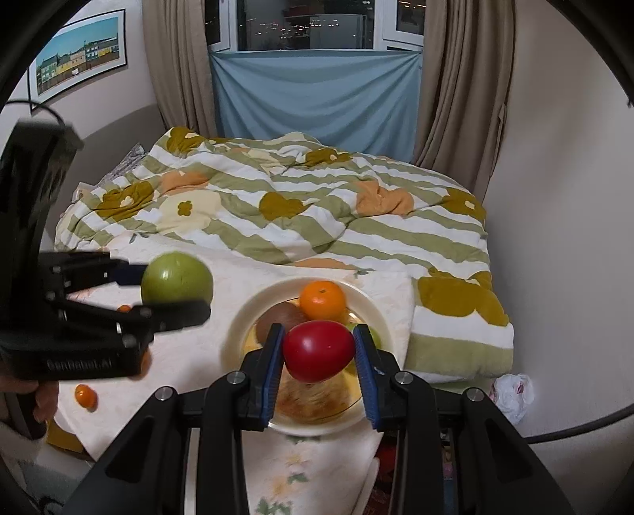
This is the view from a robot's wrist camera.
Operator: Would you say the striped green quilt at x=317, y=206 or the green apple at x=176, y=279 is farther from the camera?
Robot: The striped green quilt is farther.
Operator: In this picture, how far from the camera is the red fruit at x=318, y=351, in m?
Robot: Depth: 0.100 m.
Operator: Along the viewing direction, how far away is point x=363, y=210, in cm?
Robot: I'd estimate 77.3 cm.
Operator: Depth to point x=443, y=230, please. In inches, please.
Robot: Somewhere near 28.0 in.
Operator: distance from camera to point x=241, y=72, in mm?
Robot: Roughly 1105 mm.
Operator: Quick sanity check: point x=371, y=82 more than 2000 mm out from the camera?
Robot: Nope.
